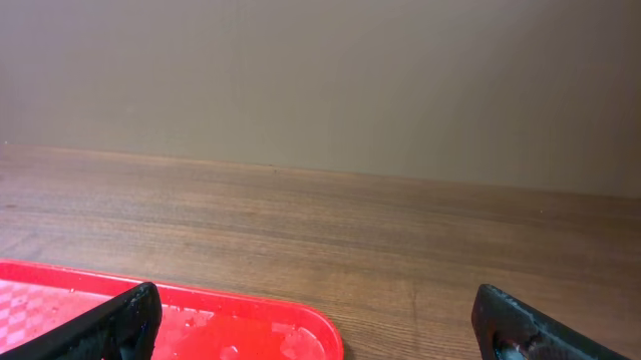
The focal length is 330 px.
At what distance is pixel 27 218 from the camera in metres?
0.44

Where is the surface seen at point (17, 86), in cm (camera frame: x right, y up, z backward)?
(-60.2, 18.5, -63.4)

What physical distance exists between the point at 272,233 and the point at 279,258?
0.171 ft

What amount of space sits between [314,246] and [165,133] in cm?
41.5

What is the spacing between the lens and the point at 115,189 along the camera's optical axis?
52.8cm

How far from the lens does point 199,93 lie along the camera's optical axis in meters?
0.60

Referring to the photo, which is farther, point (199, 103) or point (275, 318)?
point (199, 103)

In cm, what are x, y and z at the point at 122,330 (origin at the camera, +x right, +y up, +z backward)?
(-4.7, -3.6, -7.7)

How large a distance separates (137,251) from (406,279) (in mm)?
321

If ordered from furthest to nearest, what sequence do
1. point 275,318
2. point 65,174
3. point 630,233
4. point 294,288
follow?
point 65,174, point 630,233, point 294,288, point 275,318

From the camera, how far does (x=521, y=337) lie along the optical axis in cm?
7.4

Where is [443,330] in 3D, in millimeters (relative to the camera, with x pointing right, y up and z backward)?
(117, -143, -309)

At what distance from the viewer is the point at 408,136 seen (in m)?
0.59

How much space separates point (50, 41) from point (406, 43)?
25.20 inches

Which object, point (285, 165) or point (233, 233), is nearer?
point (233, 233)

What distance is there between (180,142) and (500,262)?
0.58 metres

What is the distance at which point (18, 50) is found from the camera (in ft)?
1.98

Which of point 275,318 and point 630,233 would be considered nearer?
point 275,318

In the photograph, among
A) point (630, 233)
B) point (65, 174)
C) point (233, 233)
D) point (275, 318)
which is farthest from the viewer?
point (65, 174)

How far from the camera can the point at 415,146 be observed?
23.39 inches

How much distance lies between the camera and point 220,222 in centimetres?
45.7

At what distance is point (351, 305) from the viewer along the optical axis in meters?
0.33

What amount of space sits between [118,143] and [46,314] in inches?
17.63
